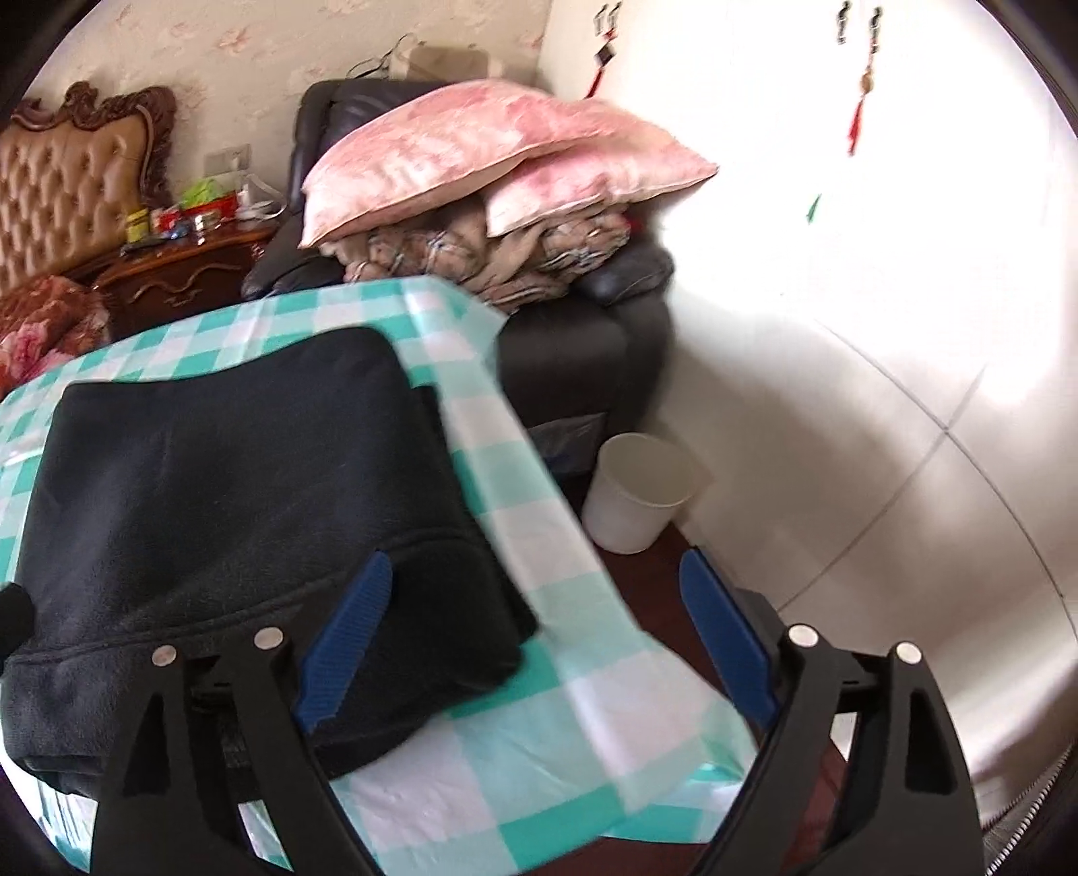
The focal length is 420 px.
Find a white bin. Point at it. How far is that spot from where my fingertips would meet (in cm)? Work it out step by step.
Where the fingertips would meet: pixel (541, 559), depth ≈ 12.9 cm
White bin: pixel (630, 509), depth ≈ 93.2 cm
Forward = object depth − fingertip depth = 93.2 − 12.9 = 80.3 cm
Right of the fingertips ≈ 21.2 cm
Down from the fingertips ≈ 11.2 cm
Total distance = √(forward² + right² + down²) = √(80.3² + 21.2² + 11.2²) = 83.8 cm
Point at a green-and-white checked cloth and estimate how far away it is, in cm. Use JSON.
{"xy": [604, 737], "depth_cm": 17.8}
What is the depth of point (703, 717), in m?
0.19
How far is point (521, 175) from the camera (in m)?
0.74
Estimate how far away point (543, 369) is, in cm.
81.9
